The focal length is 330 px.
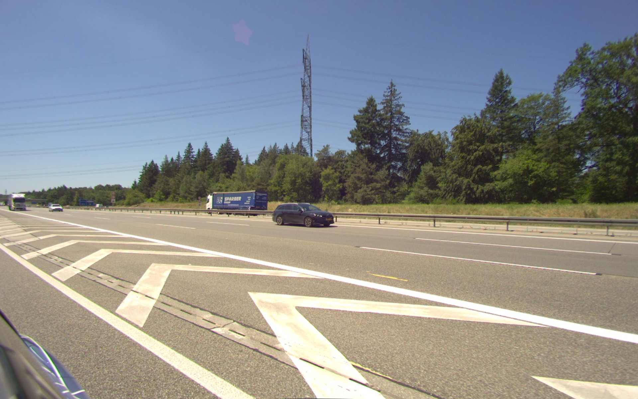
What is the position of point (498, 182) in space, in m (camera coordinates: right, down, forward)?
(31.39, -2.72, 56.43)

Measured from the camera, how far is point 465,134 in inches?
2446

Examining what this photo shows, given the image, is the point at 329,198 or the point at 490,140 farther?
the point at 329,198

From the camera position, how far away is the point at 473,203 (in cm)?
5927

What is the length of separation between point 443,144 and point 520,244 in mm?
69508

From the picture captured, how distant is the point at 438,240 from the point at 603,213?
33743 mm

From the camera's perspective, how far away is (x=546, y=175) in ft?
169

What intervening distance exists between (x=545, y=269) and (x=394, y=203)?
6533cm

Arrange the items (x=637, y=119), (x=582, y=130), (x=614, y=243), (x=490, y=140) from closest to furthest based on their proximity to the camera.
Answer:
(x=614, y=243), (x=637, y=119), (x=582, y=130), (x=490, y=140)

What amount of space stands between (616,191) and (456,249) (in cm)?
5767

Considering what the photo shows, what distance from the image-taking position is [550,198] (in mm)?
51614

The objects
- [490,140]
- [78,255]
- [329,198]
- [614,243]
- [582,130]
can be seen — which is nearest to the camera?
[78,255]

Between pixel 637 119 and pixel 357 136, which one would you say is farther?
pixel 357 136

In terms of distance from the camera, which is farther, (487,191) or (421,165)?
(421,165)

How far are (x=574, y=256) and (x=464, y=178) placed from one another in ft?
194

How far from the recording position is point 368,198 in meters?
68.0

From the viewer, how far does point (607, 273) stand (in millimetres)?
6852

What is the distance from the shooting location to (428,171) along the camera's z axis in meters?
65.2

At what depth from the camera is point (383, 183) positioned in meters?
73.3

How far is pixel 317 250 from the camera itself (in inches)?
436

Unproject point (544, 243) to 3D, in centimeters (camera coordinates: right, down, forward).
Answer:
(852, 161, 1227)

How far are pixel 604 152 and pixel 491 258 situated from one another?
5893cm

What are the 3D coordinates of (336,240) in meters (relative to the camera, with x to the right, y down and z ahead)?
(0.95, 1.75, 14.27)
